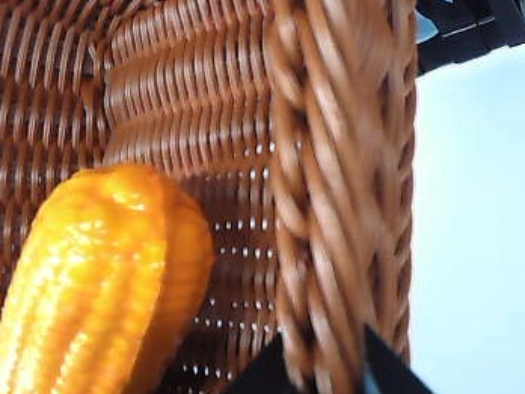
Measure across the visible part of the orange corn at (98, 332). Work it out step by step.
True span: about 4.8 cm
Edges: (6, 298), (171, 359)
Span in the image = sqrt((171 - 6)^2 + (359 - 298)^2) = 176 px
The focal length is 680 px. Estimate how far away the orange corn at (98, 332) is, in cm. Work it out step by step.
Distance from the camera = focal length * true span / span in the image = 680 * 4.8 / 176 = 18.5 cm
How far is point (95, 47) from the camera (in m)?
0.255
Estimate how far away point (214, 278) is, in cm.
21.1
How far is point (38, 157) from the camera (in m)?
0.246
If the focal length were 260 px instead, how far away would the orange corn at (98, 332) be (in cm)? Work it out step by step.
Distance from the camera = focal length * true span / span in the image = 260 * 4.8 / 176 = 7.1 cm
